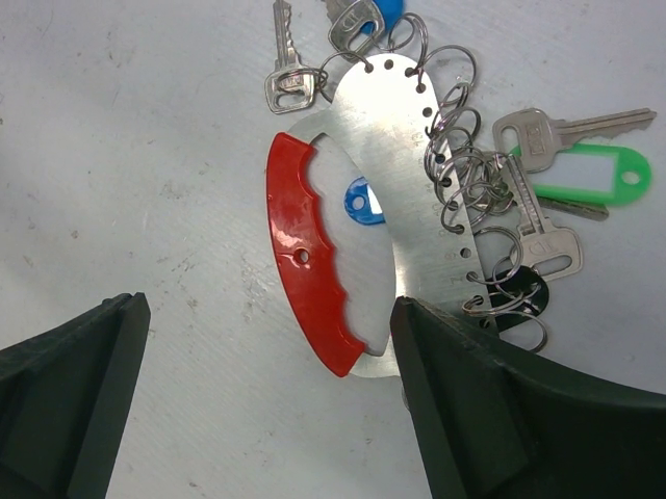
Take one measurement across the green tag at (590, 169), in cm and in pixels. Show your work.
Actual span ≈ 2.2 cm
Opposite edges: (588, 201), (593, 144)
Apparent span = √((593 - 588)² + (201 - 144)²) = 57 px
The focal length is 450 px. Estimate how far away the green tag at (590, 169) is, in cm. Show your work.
Distance from the camera = focal length × actual span / apparent span = 450 × 2.2 / 57 = 17.4 cm
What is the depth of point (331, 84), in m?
0.208
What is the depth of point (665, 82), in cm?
16.2
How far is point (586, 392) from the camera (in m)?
0.067
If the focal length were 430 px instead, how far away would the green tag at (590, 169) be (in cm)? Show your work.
Distance from the camera = focal length × actual span / apparent span = 430 × 2.2 / 57 = 16.6 cm
